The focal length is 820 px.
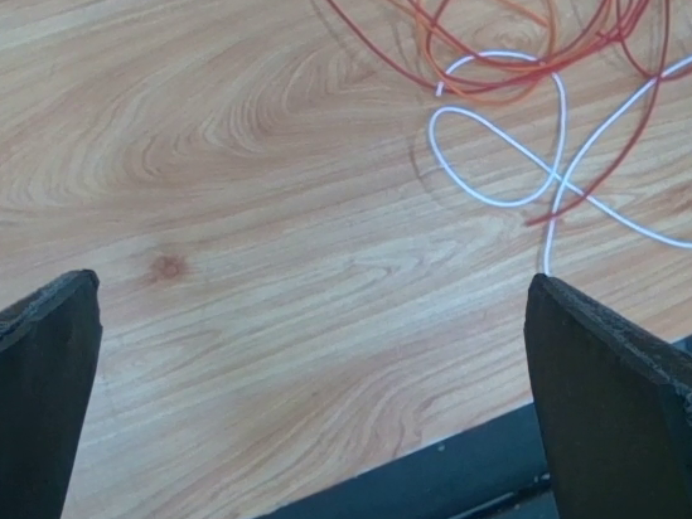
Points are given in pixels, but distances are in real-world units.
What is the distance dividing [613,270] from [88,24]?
0.906 feet

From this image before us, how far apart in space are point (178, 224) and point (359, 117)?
9.9cm

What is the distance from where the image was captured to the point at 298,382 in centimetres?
37.3

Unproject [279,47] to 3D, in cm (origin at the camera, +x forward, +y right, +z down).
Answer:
(38.3, -3.2, -10.2)

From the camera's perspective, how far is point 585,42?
411 millimetres

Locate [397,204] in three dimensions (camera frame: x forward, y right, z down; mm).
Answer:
(387, 24, -26)

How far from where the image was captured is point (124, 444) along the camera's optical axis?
0.357 meters

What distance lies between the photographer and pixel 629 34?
1.363ft

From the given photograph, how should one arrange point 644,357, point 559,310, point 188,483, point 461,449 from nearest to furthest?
point 644,357 < point 559,310 < point 188,483 < point 461,449

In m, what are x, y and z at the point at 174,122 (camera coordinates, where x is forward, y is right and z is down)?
(0.371, -0.079, -0.063)

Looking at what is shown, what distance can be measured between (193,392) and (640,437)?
0.286 meters

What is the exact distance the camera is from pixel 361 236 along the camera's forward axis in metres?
0.383

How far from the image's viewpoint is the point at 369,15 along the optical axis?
0.392 meters

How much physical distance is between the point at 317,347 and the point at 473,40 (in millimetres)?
168

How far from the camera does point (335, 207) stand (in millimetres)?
382

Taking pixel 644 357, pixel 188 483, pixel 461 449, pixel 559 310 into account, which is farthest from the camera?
pixel 461 449

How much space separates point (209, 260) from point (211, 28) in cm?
11.0

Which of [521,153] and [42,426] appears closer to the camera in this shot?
[42,426]

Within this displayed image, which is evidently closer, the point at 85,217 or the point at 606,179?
the point at 85,217

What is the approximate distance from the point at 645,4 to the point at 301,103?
189mm

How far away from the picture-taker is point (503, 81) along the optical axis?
1.301ft

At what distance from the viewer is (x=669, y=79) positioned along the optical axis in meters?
0.418
